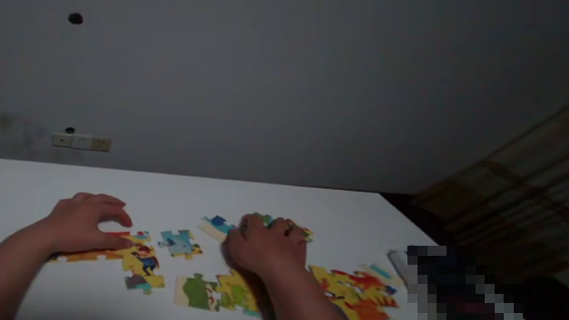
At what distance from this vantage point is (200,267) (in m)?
0.420

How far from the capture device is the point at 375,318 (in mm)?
484

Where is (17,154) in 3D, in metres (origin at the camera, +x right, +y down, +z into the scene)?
(-1.051, -0.049, 0.996)

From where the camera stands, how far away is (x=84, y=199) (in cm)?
37.9

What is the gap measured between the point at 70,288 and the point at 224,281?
0.673 ft

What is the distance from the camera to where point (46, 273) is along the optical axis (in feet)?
0.963

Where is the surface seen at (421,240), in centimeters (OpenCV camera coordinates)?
(23.9, 20.7, 74.6)

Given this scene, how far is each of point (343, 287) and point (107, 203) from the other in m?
0.380

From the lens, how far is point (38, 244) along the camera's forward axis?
265 millimetres

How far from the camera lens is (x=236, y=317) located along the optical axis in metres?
0.378

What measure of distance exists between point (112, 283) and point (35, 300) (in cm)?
9.4

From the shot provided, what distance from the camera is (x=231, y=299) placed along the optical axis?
395 millimetres

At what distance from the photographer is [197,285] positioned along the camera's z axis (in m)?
0.388

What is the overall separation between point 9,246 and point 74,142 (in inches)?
42.13

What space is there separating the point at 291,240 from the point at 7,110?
1200mm

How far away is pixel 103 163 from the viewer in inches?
50.24

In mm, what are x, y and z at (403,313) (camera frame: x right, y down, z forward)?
(154, 284, 523)
